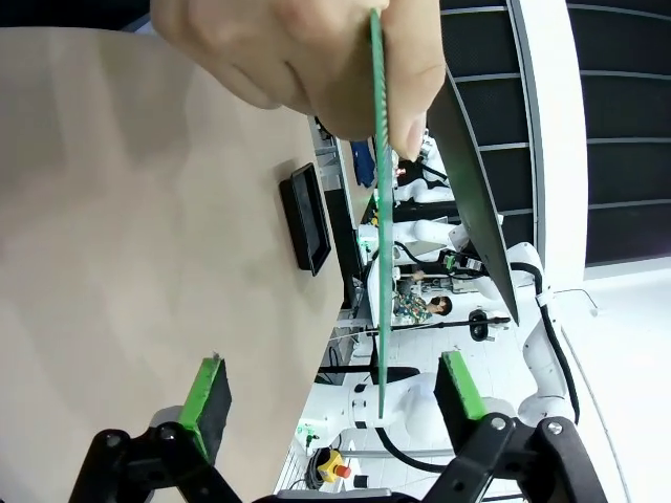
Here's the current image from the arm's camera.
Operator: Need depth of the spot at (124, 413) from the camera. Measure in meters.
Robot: 0.253 meters.
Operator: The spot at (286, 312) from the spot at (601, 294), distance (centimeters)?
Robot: 492.7 centimeters.
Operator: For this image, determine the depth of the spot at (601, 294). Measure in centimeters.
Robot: 404.0 centimeters.
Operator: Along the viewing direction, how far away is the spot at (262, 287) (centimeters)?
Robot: 53.0 centimeters.
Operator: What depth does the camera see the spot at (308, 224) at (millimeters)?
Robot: 714 millimeters.
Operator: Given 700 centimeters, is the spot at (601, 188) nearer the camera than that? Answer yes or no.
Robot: Yes.
